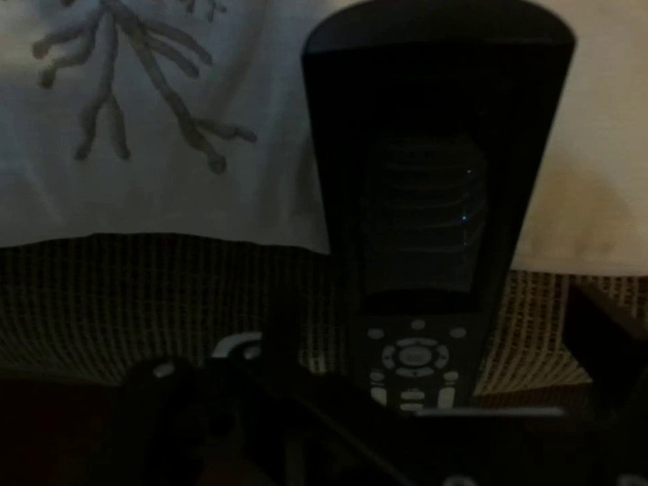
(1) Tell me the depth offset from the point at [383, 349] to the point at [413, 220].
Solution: -4.8 cm
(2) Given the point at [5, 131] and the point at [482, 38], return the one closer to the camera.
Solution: the point at [482, 38]
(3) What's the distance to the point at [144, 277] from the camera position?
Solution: 22.1 cm
